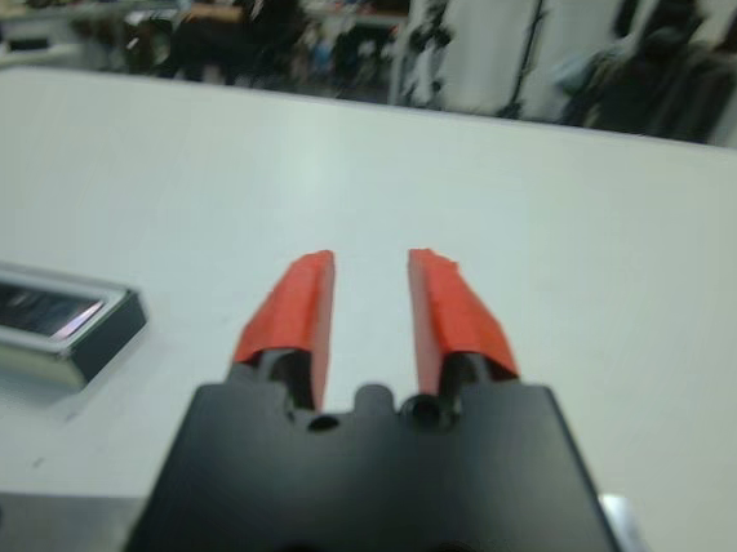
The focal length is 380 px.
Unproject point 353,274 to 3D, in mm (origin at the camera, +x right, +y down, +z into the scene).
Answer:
(-10, -1, 254)

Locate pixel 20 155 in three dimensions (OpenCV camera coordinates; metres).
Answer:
(-0.349, -0.121, 0.385)

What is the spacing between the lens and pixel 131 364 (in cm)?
17.9

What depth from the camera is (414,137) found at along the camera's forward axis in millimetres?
550

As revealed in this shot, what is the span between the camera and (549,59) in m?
2.390

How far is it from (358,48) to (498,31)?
1.459 meters

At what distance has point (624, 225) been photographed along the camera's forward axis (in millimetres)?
353

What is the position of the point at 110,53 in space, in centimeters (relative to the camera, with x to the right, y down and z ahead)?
(-171.7, -147.9, 260.7)

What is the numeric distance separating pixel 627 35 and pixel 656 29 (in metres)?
0.229

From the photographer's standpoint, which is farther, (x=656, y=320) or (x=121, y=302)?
(x=656, y=320)

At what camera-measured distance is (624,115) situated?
6.175 ft

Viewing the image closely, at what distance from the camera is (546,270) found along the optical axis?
27.8 centimetres

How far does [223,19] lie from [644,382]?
268.0 cm

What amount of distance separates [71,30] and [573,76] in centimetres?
301.7

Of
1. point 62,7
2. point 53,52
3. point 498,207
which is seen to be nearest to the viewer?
point 498,207

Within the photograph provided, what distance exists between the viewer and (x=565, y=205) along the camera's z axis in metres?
0.384

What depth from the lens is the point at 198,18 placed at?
7.176 ft

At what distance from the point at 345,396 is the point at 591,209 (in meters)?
0.330

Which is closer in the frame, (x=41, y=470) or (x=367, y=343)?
(x=41, y=470)

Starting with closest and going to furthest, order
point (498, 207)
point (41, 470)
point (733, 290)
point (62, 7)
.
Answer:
point (41, 470) < point (733, 290) < point (498, 207) < point (62, 7)

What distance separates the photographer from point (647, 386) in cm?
19.0

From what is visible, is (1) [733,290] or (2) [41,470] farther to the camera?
(1) [733,290]

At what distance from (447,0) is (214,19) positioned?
132.5 centimetres
